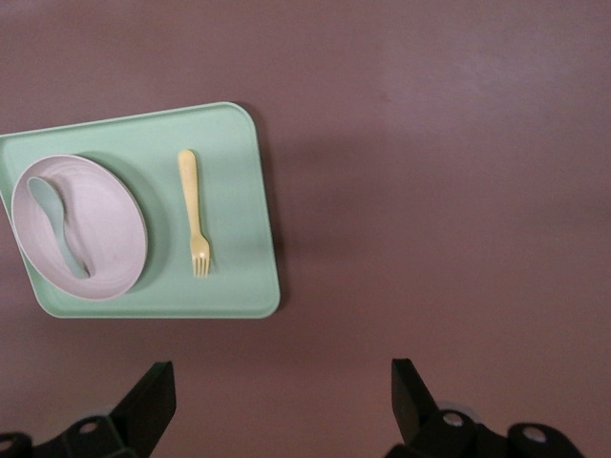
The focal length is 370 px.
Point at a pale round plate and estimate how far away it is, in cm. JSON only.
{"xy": [105, 221], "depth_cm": 48.7}
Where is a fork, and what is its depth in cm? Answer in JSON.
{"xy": [187, 166], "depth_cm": 43.8}
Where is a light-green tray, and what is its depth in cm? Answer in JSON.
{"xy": [138, 147], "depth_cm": 44.8}
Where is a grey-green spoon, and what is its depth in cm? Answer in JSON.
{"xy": [43, 193], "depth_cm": 47.4}
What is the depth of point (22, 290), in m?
0.56
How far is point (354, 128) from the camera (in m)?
0.39
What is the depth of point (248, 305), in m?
0.48
